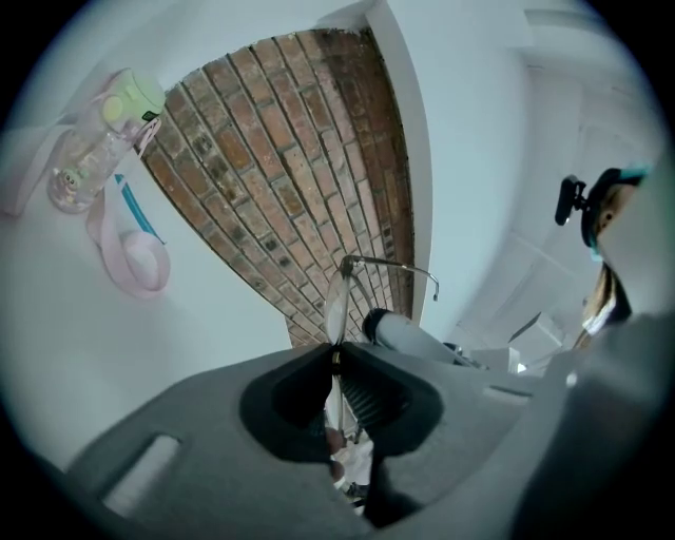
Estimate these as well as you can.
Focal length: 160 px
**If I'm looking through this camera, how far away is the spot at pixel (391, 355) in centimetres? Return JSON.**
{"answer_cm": 8}

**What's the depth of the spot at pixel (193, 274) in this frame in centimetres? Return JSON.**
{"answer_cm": 28}

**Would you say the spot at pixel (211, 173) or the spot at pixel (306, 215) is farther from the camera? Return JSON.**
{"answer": "spot at pixel (306, 215)"}

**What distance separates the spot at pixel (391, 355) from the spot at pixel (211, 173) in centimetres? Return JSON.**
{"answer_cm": 49}

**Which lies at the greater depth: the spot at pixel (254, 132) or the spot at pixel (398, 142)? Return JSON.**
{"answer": "spot at pixel (398, 142)"}

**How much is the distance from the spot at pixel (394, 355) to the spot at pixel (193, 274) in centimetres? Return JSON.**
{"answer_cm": 39}

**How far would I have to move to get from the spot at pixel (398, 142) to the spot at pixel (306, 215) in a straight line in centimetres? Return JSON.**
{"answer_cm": 42}

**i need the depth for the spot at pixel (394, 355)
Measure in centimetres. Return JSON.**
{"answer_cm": 8}

